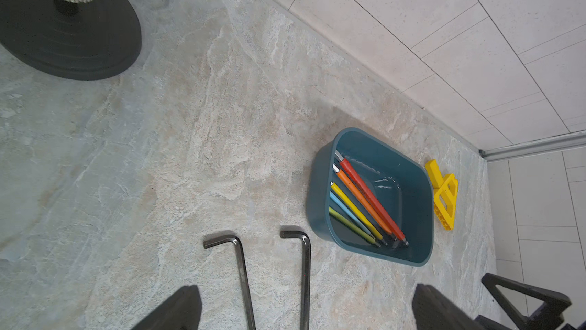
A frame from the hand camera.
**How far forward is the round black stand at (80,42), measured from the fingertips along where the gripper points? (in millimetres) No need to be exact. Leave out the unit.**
178

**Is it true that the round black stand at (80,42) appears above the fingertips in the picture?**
yes

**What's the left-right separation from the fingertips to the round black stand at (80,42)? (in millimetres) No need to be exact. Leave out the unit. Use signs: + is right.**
-213

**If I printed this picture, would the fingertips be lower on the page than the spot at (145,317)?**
no

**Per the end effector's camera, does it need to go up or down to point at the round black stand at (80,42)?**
up

